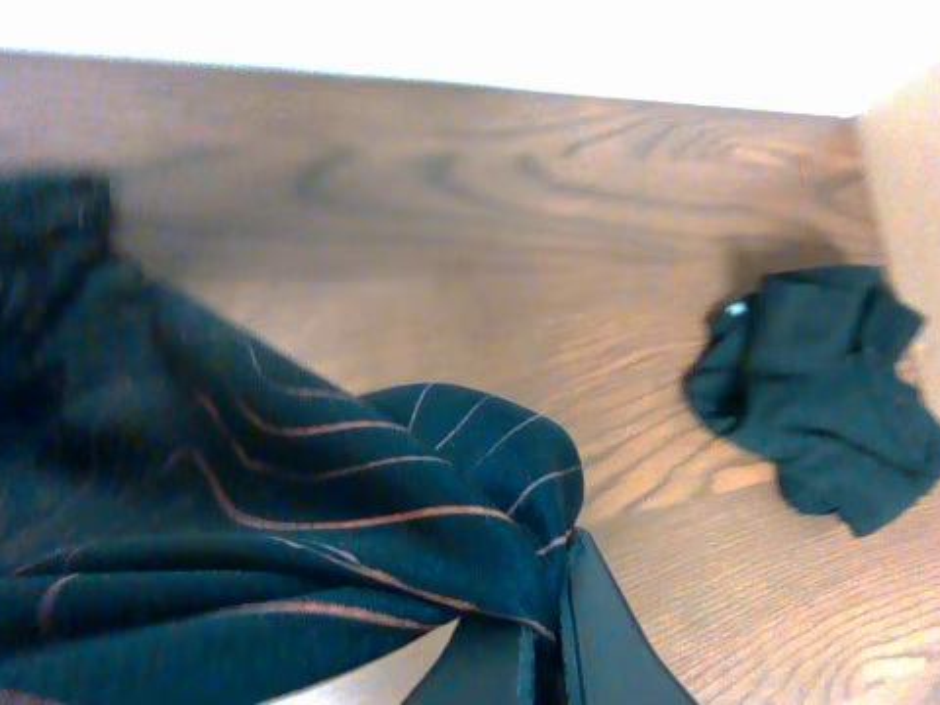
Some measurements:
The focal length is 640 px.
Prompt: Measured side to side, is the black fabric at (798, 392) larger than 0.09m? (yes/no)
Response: yes

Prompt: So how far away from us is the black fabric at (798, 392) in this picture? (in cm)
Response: ~48.5cm

